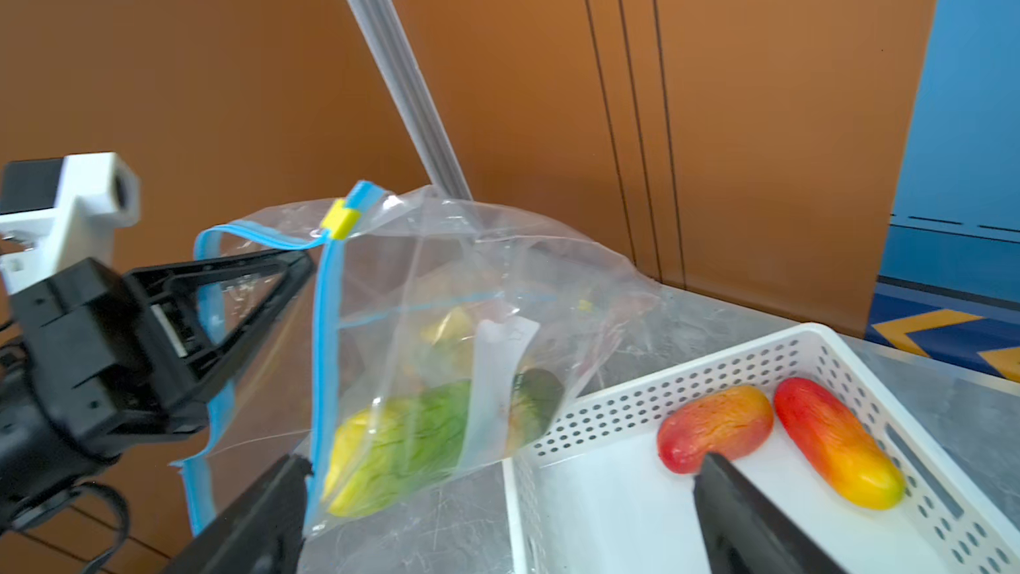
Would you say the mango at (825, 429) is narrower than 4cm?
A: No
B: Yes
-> A: No
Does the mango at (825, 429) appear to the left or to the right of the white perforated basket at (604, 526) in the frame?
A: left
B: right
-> B: right
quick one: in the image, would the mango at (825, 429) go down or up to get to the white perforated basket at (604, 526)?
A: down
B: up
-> A: down
